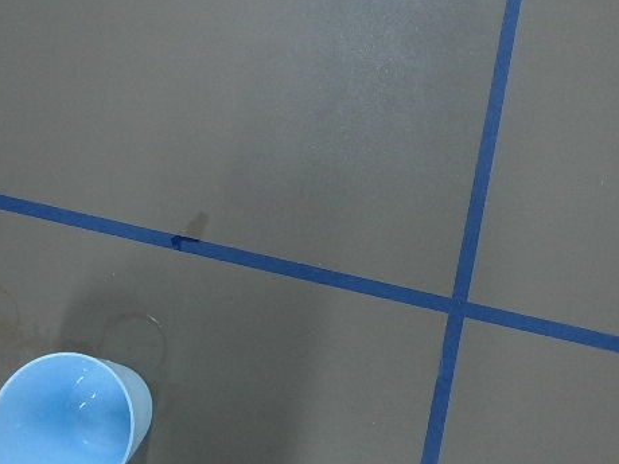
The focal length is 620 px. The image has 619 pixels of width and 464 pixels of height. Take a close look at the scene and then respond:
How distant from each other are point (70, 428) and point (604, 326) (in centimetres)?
34.6

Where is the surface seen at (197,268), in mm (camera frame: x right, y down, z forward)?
(-75, 24, 413)

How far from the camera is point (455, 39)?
17.31 inches

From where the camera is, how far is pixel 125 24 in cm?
44.0

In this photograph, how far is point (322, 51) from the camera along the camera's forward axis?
1.436 ft

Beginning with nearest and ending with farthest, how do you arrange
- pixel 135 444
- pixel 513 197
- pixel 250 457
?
pixel 135 444 → pixel 250 457 → pixel 513 197

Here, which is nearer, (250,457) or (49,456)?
(49,456)

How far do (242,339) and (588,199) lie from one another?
24.7cm

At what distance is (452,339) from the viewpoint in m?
0.408

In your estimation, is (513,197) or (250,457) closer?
(250,457)

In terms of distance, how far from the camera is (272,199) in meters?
0.421

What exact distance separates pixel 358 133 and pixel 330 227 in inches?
2.71

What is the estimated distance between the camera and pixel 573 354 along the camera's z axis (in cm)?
40.7

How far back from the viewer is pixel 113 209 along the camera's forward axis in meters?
0.419

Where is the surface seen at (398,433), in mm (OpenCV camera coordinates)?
(56, 126, 399)

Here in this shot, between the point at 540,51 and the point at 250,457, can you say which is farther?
the point at 540,51

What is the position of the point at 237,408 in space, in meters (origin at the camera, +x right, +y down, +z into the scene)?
(-0.046, 0.112, 0.400)

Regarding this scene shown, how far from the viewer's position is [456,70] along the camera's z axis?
0.436 m

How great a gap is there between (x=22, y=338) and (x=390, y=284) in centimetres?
24.6

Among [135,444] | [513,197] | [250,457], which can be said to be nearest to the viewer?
[135,444]

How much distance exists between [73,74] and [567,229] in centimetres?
35.7

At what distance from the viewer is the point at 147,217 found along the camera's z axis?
0.418 metres

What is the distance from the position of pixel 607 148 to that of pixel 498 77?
0.087 metres
